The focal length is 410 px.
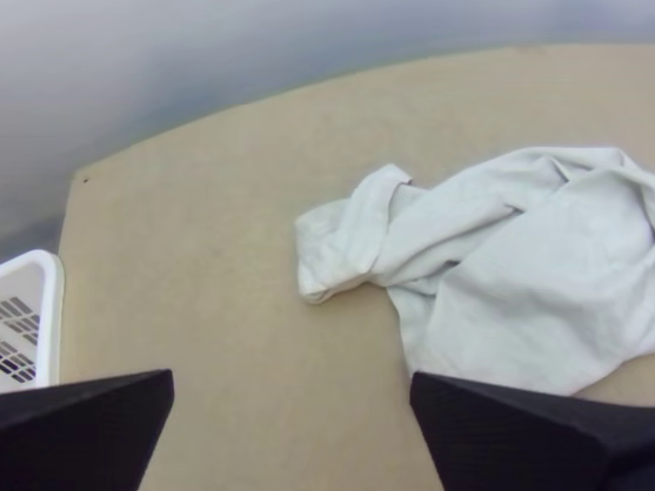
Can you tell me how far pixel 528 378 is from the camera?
0.709 ft

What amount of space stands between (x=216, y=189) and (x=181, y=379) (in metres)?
0.179

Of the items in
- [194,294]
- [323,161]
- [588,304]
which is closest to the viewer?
[588,304]

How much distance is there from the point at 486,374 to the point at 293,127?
0.957 feet

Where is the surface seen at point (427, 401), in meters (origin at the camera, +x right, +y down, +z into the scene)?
(0.027, 0.040, 0.098)

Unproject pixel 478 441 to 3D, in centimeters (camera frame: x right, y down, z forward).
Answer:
(3.3, 4.0, 7.4)

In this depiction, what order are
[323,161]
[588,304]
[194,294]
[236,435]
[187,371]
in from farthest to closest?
1. [323,161]
2. [194,294]
3. [187,371]
4. [236,435]
5. [588,304]

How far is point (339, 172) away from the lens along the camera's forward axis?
0.353m

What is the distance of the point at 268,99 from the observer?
0.432m

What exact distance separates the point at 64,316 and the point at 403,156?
34.6 cm

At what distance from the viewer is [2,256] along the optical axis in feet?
2.206

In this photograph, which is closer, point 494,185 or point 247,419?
point 247,419

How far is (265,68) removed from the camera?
1.726 feet

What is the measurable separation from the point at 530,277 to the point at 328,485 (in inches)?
6.97

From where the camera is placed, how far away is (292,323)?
11.11 inches

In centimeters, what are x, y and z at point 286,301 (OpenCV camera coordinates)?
(-3.0, 4.1, 29.3)

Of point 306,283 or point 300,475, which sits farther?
point 306,283

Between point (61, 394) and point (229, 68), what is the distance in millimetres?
537

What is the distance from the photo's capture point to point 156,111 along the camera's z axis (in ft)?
1.743

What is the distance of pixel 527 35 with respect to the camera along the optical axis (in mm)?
545

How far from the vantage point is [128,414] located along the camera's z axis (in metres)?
0.073

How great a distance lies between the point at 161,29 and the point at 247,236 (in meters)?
0.328
